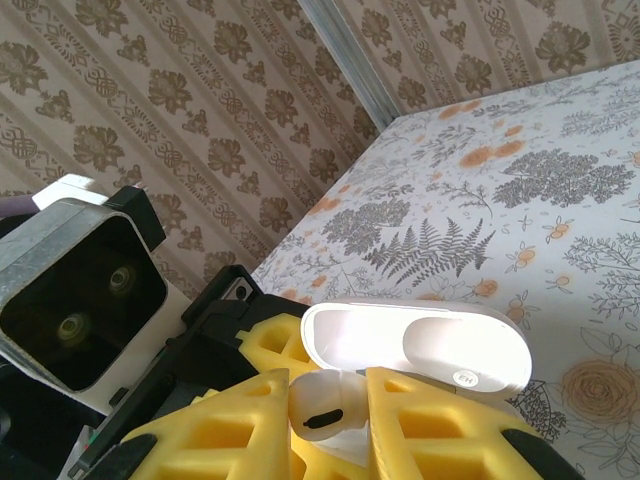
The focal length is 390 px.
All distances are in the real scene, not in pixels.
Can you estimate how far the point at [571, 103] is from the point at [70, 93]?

0.662 m

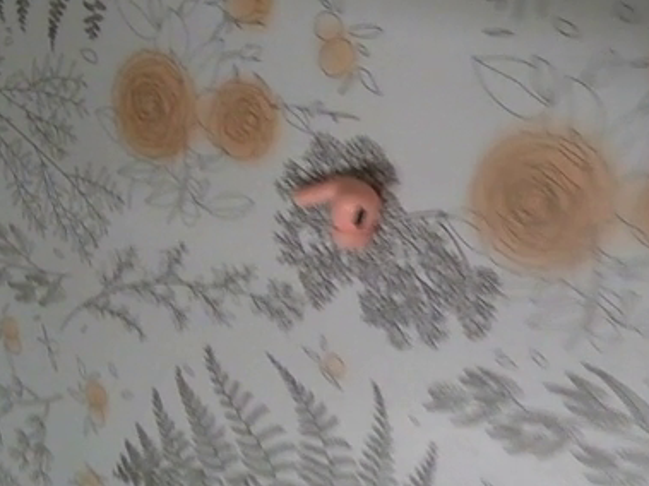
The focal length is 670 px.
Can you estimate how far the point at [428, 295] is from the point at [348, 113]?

0.063 m

